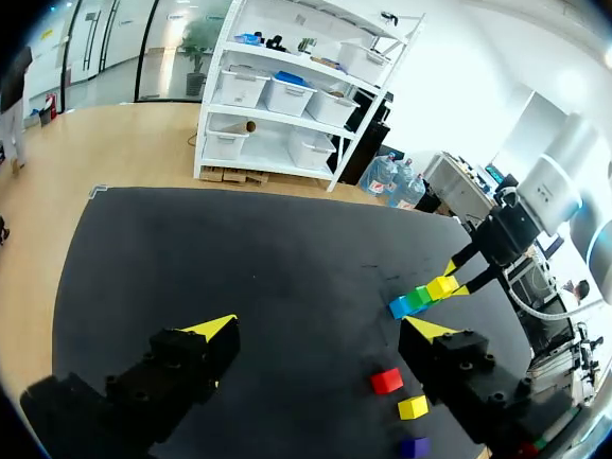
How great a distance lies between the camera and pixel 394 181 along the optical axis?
204.0cm

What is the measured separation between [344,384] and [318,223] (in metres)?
0.30

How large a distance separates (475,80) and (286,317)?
3.04 metres

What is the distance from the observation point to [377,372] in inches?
10.36

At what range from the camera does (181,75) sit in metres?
2.06

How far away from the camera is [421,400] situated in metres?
0.21

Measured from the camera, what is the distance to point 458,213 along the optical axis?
2.68 m

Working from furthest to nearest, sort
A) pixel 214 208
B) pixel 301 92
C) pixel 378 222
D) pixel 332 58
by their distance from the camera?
pixel 332 58, pixel 301 92, pixel 378 222, pixel 214 208

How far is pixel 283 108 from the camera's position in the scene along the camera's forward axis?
1.28 m

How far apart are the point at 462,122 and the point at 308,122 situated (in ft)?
6.88

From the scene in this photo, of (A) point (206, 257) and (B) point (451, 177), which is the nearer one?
(A) point (206, 257)

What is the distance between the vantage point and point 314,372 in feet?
0.79

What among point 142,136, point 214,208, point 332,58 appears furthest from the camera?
point 142,136

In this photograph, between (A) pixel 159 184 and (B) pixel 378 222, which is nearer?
(B) pixel 378 222

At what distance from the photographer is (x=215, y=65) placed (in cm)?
92.3

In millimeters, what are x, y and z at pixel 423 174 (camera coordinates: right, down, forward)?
(1518, -734, 2557)

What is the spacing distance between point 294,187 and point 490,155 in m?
3.02

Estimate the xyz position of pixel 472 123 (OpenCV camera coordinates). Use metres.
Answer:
(2.086, -1.390, 2.018)

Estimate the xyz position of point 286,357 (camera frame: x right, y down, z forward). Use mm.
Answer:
(-26, 159, 245)

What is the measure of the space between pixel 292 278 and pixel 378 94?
4.943 ft

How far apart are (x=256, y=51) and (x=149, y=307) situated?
1380 mm

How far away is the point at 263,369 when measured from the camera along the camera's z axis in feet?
0.74

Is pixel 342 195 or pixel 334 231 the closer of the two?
pixel 334 231
